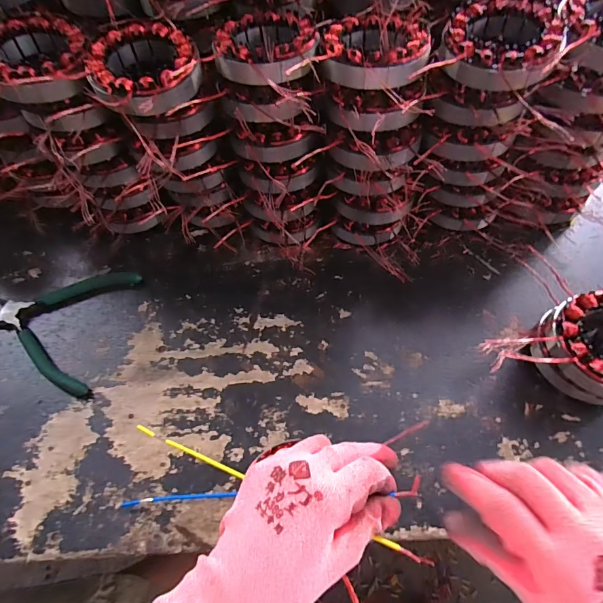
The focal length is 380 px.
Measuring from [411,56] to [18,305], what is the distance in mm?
430

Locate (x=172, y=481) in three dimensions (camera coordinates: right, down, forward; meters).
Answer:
(-0.104, 0.145, 0.306)

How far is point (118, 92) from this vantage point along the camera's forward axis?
286 mm

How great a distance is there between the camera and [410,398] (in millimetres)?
338

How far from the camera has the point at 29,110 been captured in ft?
1.064

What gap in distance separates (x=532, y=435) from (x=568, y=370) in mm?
63

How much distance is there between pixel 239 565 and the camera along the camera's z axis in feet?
0.691

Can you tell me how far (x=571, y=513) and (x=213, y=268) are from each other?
0.357 metres

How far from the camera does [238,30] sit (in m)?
0.325

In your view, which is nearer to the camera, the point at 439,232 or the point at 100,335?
the point at 100,335

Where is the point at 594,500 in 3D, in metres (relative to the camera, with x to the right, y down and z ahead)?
(0.156, 0.106, 0.202)

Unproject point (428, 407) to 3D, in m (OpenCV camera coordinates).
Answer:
(0.111, 0.093, 0.332)

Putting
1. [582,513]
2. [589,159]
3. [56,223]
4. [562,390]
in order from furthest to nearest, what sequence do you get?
1. [56,223]
2. [589,159]
3. [562,390]
4. [582,513]

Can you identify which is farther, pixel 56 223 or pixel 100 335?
pixel 56 223

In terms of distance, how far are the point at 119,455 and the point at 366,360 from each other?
0.229 m

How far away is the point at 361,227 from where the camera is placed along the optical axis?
1.348 ft

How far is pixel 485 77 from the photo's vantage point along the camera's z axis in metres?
0.290

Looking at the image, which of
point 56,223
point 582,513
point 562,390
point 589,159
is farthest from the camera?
point 56,223

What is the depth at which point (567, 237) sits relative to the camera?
0.423 m

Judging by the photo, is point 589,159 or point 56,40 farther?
point 589,159

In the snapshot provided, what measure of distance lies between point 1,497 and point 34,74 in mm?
331

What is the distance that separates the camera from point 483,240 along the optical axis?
16.57 inches

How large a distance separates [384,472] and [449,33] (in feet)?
1.089
